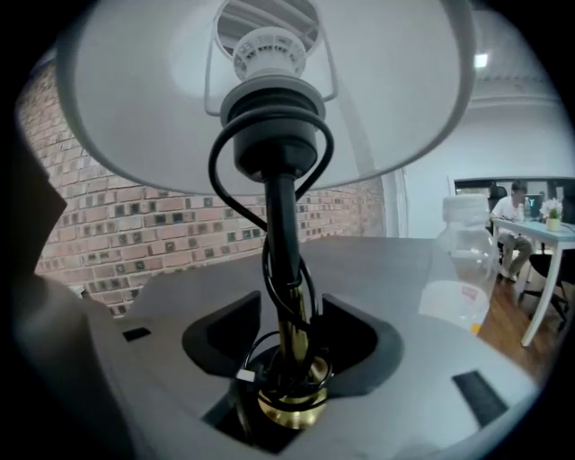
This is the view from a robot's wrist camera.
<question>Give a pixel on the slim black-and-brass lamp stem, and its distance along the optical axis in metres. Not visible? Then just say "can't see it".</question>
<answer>[279, 224], 0.070 m</answer>
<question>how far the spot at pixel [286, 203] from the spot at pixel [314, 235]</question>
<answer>Around 0.985 m</answer>
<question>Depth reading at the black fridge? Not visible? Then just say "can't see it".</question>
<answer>can't see it</answer>
